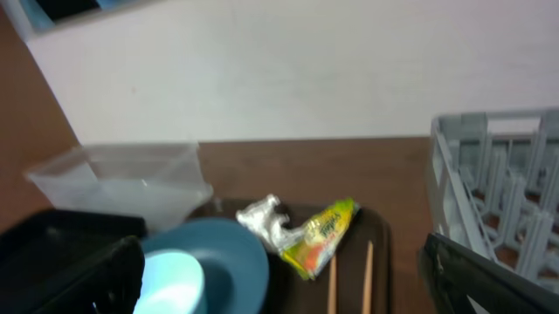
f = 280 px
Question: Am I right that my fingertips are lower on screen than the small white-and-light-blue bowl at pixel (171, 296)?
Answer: no

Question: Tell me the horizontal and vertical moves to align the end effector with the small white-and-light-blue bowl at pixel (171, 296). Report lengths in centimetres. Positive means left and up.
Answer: [12.2, -21.0]

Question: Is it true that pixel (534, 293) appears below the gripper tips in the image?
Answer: yes

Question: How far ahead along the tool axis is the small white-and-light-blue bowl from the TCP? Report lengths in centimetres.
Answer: 15.5

